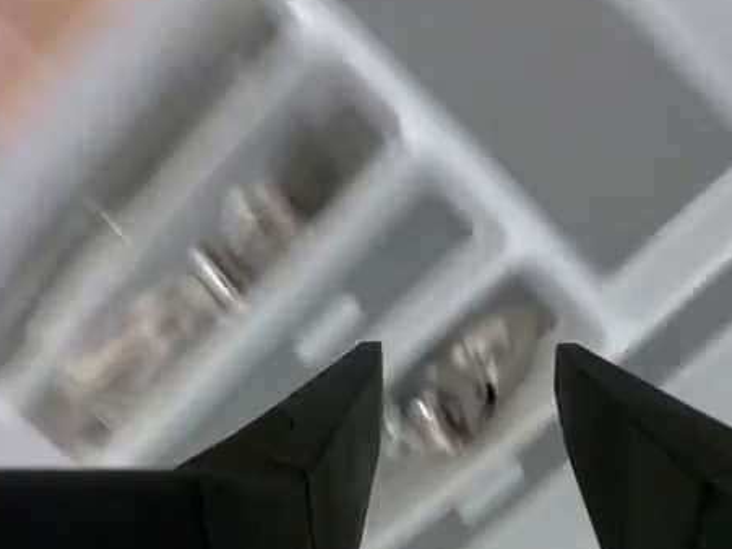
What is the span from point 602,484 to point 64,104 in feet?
0.820

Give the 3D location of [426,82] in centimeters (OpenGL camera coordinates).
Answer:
(2.7, 8.6, -23.2)

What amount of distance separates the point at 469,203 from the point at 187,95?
13.7cm

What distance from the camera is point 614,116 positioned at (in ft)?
0.720

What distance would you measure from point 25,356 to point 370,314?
17.2 cm

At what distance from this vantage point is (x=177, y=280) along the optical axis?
251 millimetres

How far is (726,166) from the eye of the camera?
0.214 m

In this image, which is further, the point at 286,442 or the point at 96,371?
the point at 96,371

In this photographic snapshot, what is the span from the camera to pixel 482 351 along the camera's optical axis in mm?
241

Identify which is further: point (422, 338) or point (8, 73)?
point (8, 73)

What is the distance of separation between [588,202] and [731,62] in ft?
0.265

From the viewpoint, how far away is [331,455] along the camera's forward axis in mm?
66

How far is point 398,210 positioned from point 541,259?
2.75 inches

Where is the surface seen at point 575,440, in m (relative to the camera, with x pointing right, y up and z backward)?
(0.038, -0.030, -0.091)

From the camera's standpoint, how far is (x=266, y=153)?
232mm

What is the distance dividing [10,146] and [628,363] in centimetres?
29.0

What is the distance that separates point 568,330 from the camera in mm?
239

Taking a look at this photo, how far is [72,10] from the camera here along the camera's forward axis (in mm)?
260

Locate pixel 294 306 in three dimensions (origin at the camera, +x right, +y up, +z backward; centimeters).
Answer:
(-3.4, -1.6, -26.5)

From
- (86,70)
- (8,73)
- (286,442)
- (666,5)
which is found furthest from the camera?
(8,73)

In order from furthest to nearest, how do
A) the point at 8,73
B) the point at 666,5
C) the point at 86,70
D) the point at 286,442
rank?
the point at 8,73, the point at 86,70, the point at 666,5, the point at 286,442

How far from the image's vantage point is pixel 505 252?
0.219 metres

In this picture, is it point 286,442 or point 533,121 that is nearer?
point 286,442
